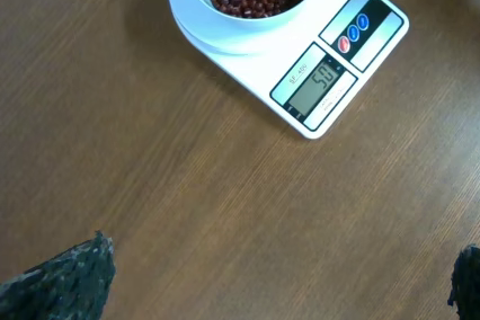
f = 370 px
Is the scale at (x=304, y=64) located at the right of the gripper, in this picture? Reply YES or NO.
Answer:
YES
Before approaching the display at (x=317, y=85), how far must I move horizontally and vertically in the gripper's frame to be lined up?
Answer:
Move the gripper 2.6 centimetres right and 3.7 centimetres down.
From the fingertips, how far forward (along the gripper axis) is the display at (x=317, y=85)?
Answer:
25.8 centimetres forward.
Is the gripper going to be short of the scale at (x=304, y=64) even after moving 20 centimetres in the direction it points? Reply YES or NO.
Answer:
YES
